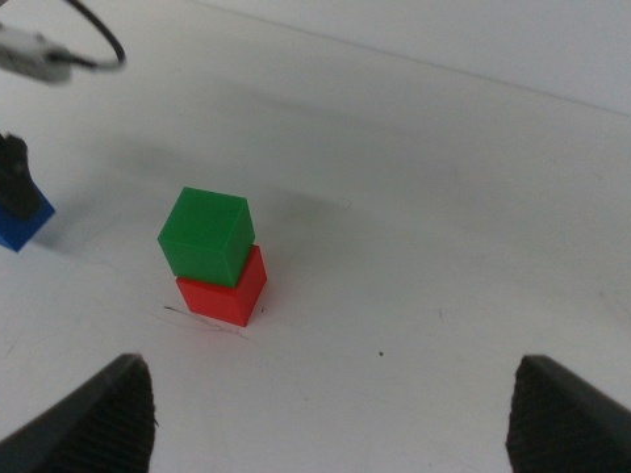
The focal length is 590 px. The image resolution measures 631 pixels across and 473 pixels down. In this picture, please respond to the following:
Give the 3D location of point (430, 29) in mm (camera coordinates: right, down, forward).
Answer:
(119, -216, 627)

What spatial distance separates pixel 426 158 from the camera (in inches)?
22.81

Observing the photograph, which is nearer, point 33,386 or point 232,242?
point 232,242

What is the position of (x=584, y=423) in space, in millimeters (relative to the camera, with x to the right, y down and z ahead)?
(41, 29, 93)

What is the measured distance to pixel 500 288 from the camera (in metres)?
0.49

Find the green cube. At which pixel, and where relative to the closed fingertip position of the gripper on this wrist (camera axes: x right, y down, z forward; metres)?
[207,234], offset (-0.078, -0.034, 0.289)

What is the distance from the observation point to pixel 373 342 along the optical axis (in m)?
0.47

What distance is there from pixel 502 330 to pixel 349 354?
121mm

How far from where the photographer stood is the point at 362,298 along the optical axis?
48.9 cm

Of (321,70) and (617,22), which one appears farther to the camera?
(321,70)

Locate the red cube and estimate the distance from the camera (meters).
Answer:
[225,292], 0.443 meters

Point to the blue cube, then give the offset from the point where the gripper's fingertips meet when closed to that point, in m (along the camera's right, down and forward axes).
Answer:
[3, 213], offset (-0.254, -0.051, 0.352)

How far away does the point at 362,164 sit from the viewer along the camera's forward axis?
0.58m

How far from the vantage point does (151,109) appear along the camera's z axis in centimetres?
64.2

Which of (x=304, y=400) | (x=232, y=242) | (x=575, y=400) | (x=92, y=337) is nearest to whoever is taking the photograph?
(x=575, y=400)

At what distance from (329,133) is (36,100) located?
1.107ft

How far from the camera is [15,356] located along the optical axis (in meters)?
0.47

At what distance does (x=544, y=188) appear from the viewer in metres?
0.55

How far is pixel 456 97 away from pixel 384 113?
7.8 centimetres

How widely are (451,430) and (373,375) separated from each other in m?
0.07
